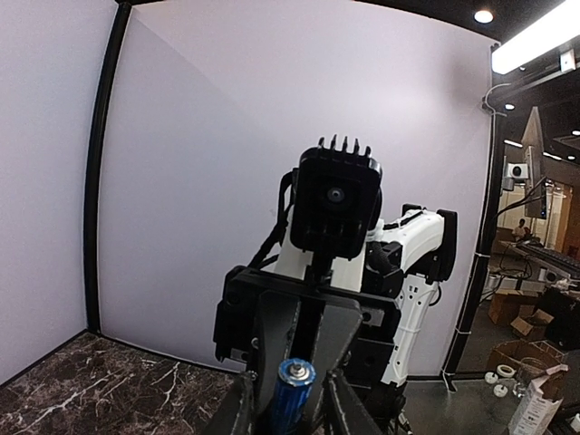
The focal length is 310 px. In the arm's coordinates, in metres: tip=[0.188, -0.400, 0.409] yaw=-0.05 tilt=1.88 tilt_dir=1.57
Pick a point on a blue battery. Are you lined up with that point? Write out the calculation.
Blue battery: pixel (296, 375)
Spot straight below the gripper: below the picture
Gap right in the picture ~ 0.000 m
Gap up in the picture ~ -0.011 m (measured in the arm's xy plane; from this camera angle, the point appears above the landing spot)
Picture right, in the arm's axes = (cos(yaw), sin(yaw)) = (cos(-0.05), sin(-0.05)) = (0.999, -0.050)
Picture up, in the arm's axes = (-sin(yaw), cos(yaw)) = (0.050, 0.999)
Move = gap right * picture right + gap up * picture up = 0.000 * (0.999, -0.050) + (-0.011) * (0.050, 0.999) = (-0.001, -0.011) m
New position = tip + move = (0.188, -0.400) + (-0.001, -0.011) = (0.187, -0.411) m
Length of the move = sqrt((-0.001)**2 + (-0.011)**2) = 0.011 m
Lined up (within 0.02 m)? 0.011 < 0.02, so yes
